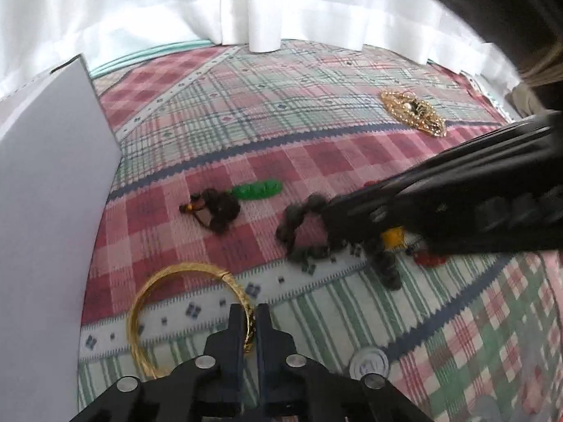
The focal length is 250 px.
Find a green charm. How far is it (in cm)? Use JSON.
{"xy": [268, 187], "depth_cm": 15.6}
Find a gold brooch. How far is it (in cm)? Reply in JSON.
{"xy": [409, 110], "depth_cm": 20.5}
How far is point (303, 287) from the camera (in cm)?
12.9
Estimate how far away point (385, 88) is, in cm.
23.9
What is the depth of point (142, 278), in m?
0.133
